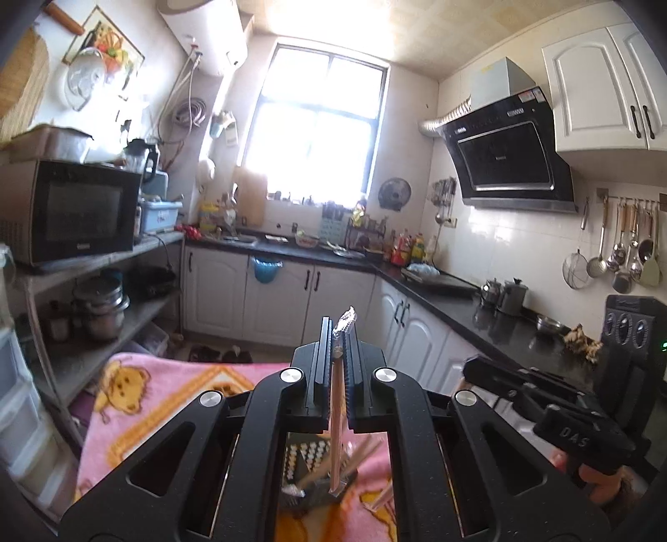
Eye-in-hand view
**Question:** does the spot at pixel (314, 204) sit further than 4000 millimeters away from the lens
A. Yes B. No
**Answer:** B.

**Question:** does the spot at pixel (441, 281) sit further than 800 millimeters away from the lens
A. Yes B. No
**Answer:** A.

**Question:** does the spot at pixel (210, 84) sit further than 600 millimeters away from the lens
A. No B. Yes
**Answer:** B.

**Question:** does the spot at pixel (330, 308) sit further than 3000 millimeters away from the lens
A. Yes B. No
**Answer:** B.

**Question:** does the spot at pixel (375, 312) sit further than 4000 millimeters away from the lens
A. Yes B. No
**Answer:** B.

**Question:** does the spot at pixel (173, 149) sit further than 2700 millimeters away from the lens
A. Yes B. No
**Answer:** B.

